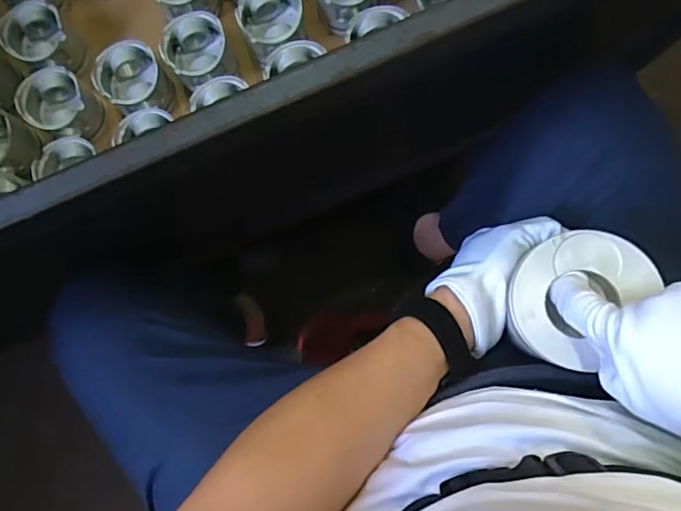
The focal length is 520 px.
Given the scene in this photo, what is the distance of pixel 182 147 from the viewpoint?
0.309 metres

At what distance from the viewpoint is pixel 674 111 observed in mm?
1057

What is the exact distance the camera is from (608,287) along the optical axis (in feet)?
1.156

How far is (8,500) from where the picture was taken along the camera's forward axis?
1.333 metres

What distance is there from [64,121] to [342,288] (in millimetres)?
528

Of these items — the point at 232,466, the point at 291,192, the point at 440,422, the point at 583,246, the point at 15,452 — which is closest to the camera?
the point at 232,466

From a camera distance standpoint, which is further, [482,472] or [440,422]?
[440,422]

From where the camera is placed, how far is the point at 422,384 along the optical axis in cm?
34.2

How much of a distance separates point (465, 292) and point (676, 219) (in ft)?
0.719

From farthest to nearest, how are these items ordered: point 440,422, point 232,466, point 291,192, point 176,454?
point 291,192 > point 176,454 > point 440,422 > point 232,466

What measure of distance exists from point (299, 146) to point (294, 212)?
11.3cm

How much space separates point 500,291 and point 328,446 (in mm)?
170

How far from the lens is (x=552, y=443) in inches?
11.79

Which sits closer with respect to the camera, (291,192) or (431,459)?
(431,459)

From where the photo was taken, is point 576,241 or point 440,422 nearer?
point 440,422

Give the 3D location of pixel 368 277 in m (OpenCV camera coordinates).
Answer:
(0.051, 0.040, 0.958)

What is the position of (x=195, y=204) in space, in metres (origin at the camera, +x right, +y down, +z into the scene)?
(-0.217, -0.075, 0.757)

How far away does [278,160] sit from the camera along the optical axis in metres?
0.847

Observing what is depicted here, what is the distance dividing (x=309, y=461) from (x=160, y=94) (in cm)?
63.9

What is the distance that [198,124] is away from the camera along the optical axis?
1.026ft

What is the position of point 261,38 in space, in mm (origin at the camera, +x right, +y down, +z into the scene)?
(-113, -309, 734)

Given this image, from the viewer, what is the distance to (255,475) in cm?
25.7

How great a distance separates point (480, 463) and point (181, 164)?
0.592 metres
